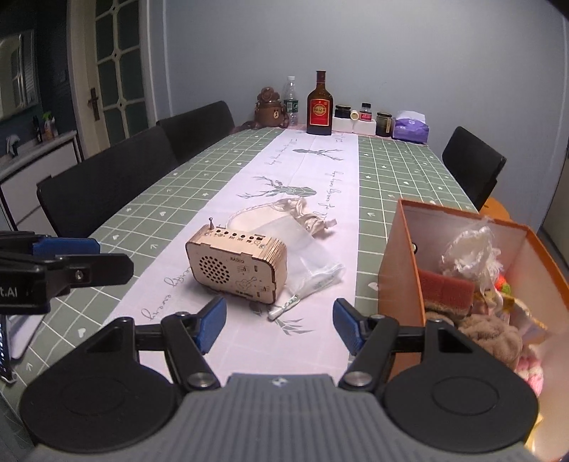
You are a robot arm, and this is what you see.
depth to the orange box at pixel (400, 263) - 23.9 cm
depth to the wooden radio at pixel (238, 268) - 29.2 cm
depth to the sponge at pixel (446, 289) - 20.3 cm
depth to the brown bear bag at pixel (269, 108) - 101.3 cm
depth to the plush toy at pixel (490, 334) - 16.1 cm
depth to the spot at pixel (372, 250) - 39.6 cm
